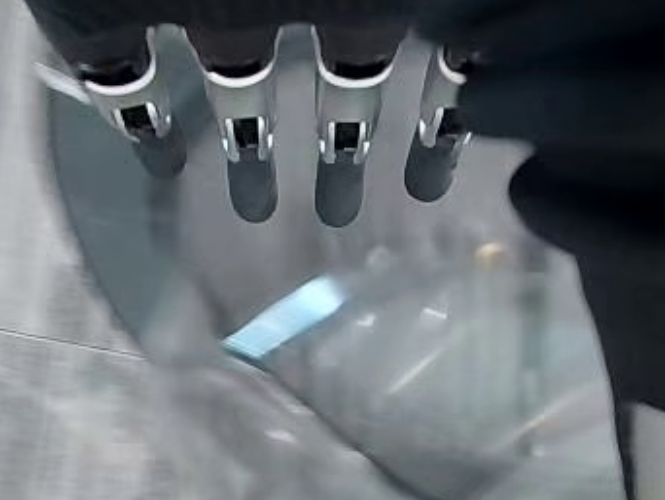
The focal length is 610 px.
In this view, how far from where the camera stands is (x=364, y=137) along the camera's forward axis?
165 millimetres

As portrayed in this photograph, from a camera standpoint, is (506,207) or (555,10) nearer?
(555,10)

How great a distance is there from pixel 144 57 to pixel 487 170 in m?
0.18

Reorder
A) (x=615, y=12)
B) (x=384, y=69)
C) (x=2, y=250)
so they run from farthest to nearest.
1. (x=2, y=250)
2. (x=384, y=69)
3. (x=615, y=12)

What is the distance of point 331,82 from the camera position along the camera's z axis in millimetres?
142

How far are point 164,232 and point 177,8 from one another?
18.1cm

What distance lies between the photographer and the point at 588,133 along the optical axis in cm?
6.0

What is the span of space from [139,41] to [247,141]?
4.8 centimetres

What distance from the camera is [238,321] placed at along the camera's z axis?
272 mm

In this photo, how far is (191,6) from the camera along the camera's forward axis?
8.3 cm

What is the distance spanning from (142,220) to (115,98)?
0.392 ft

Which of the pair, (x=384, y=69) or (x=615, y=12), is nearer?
(x=615, y=12)

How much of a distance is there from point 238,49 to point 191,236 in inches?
5.75

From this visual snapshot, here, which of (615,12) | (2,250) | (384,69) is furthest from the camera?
(2,250)

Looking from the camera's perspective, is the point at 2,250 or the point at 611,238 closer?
the point at 611,238

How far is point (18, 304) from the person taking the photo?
1.988ft

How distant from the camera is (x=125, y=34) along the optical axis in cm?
10.9

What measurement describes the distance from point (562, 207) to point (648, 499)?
39 mm

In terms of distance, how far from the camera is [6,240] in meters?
0.62

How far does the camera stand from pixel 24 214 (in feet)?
2.09

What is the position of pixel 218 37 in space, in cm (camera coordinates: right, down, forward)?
(-2.0, -3.6, 11.5)

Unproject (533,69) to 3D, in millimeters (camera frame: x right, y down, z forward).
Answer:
(19, -17, 63)

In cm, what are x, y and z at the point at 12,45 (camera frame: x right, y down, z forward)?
(-34.0, -21.2, 68.1)
